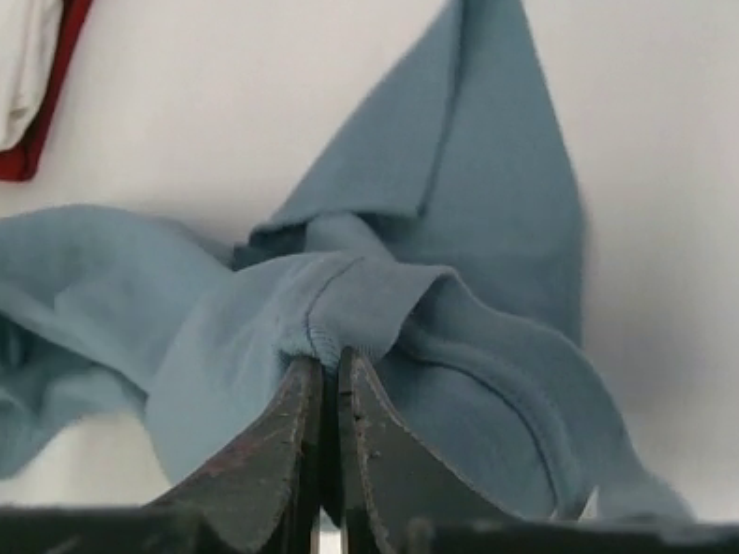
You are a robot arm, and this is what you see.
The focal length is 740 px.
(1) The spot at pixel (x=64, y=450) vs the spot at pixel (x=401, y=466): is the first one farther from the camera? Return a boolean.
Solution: True
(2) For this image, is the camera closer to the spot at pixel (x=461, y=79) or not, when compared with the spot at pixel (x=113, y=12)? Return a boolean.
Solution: True
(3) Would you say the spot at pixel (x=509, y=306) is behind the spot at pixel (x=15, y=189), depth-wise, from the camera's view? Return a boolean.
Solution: False
